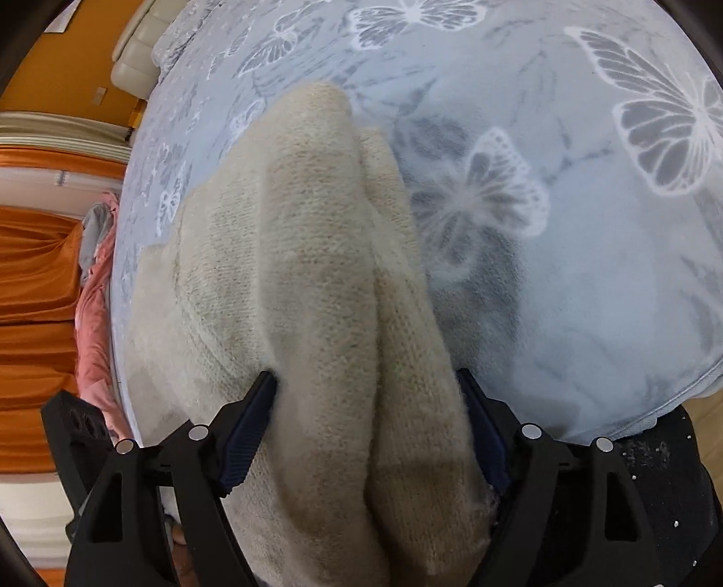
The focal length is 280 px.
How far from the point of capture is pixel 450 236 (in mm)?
109

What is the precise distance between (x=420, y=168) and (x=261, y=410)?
123mm

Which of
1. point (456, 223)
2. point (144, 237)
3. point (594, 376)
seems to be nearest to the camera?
point (594, 376)

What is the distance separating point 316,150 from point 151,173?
0.60 meters

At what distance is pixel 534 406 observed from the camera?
0.283 ft

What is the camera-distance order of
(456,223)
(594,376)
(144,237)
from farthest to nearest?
(144,237) > (456,223) > (594,376)

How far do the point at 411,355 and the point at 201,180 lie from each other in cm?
28.9

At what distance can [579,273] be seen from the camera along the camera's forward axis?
8.0 cm

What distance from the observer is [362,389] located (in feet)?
0.29

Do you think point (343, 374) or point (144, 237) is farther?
point (144, 237)

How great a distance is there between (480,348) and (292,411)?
76 millimetres

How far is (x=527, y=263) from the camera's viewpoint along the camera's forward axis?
0.301 feet

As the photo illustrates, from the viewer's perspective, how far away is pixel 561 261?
3.31 inches

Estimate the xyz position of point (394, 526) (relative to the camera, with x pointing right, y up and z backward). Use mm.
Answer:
(12, -89, -79)

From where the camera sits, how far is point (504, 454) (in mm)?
63

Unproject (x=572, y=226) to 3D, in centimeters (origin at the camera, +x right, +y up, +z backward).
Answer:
(7.9, 2.6, -8.2)

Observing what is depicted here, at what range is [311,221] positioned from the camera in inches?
3.63

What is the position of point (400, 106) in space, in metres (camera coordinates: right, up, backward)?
(0.020, 0.100, -0.124)

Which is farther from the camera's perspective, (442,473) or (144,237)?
(144,237)

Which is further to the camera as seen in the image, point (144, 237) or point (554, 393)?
point (144, 237)

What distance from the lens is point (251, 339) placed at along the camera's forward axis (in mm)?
118

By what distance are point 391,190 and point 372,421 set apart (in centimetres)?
8.9
